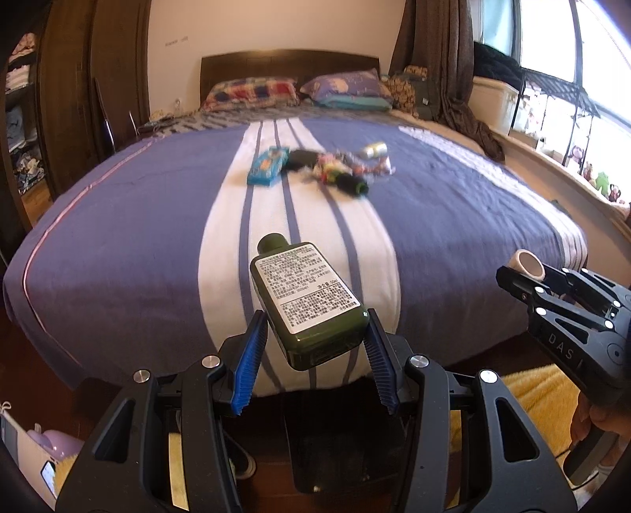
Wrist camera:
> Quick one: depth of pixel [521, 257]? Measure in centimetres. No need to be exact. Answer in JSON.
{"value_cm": 14}
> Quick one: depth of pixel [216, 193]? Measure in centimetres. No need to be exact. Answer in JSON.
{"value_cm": 32}
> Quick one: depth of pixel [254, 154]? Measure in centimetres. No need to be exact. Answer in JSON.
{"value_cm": 48}
